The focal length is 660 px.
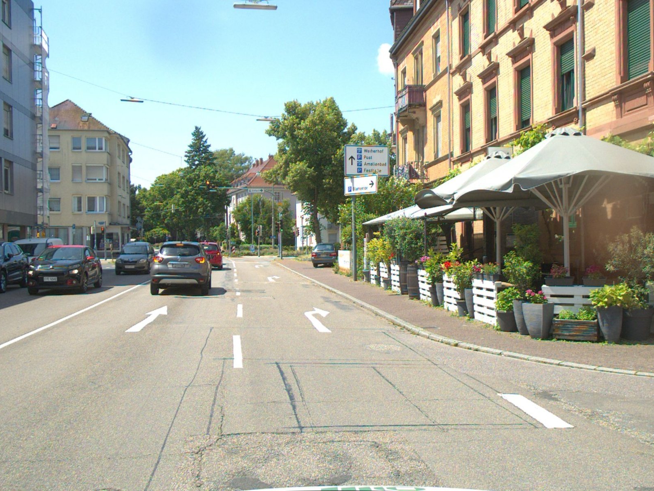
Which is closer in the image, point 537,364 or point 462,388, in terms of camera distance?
point 462,388

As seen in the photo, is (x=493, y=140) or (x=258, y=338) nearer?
(x=258, y=338)

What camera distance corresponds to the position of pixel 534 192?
12845 mm

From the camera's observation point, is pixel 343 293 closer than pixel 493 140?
Yes

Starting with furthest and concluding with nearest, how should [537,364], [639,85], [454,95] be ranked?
1. [454,95]
2. [639,85]
3. [537,364]

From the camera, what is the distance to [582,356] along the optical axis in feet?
31.5

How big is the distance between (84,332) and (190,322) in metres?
2.23

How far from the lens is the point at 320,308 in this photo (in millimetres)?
16571

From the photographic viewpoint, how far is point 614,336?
10.7m

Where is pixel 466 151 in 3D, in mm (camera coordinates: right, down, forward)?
(5414, -3476, 25475)

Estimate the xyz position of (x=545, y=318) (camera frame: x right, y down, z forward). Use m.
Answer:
(3.73, 1.18, 11.22)

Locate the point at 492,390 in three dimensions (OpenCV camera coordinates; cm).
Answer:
(182, 152, 726)

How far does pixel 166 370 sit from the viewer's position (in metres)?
8.09

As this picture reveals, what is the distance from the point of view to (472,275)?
14.1 metres

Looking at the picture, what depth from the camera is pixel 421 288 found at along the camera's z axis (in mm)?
18045

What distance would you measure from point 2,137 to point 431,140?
2099 centimetres

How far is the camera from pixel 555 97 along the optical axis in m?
17.8

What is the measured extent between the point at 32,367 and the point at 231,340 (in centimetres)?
319

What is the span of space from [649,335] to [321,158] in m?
42.3

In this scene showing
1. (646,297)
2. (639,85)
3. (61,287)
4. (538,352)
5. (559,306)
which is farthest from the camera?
(61,287)

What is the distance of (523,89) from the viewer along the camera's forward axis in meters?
20.3

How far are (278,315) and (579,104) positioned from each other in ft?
29.5

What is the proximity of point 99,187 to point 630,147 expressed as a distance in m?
60.7
